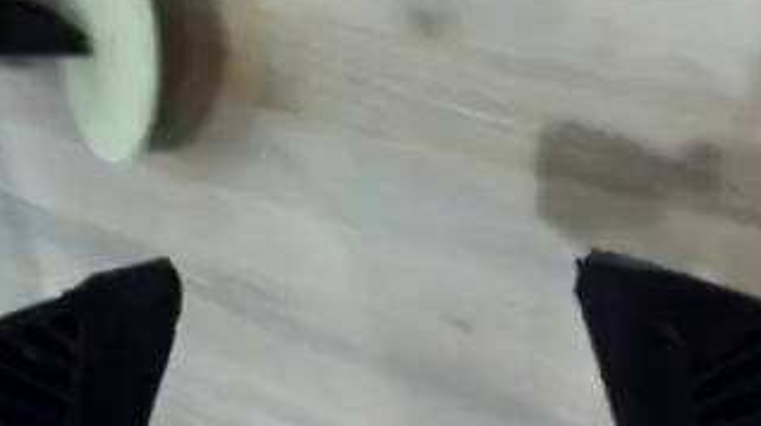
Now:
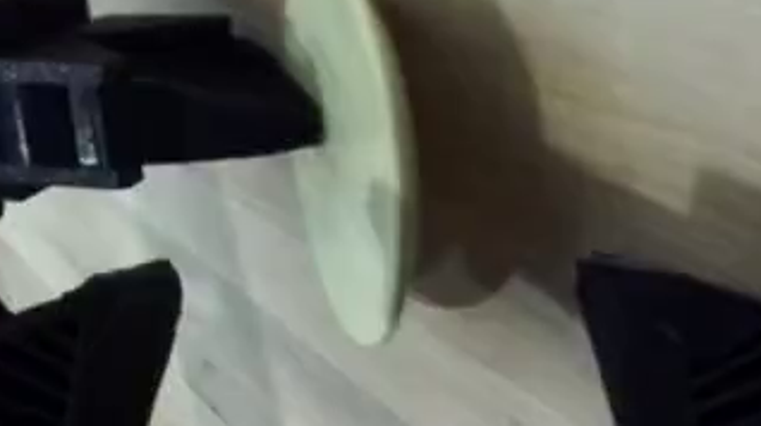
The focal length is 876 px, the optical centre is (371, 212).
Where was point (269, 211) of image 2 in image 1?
[40, 121]
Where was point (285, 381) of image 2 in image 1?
[47, 252]
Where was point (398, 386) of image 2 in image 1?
[137, 217]
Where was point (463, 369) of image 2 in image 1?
[181, 187]
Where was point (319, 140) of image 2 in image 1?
[88, 50]
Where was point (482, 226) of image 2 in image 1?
[191, 90]
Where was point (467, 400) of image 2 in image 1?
[184, 206]
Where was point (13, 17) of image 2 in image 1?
out of view
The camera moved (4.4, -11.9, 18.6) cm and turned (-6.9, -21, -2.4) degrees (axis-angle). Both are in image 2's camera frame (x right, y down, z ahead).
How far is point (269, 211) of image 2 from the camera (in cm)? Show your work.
In image 1: (40, 121)
Lens distortion: small
Without the rotation = (40, 121) rotated by (6.9, 21, 2.4) degrees = (379, 14)
Shift in y = 14 - 211 = -197 px
Pixels from centre = 14 - 212 = -198 px
Depth = (focal length · move down - pixels from centre · move ahead) / shift = (876 · (-11.9) - (-198) · 18.6) / (-197) = (-10424.4 - (-3682.8)) / (-197) = -6741.6 / (-197) = 34.2 cm
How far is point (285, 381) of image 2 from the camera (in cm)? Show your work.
In image 1: (47, 252)
Lens distortion: small
Without the rotation = (47, 252) rotated by (6.9, 21, 2.4) degrees = (383, 140)
Shift in y = 140 - 381 = -241 px
Pixels from centre = 140 - 212 = -72 px
Depth = (focal length · move down - pixels from centre · move ahead) / shift = (876 · (-11.9) - (-72) · 18.6) / (-241) = (-10424.4 - (-1339.2)) / (-241) = -9085.2 / (-241) = 37.7 cm
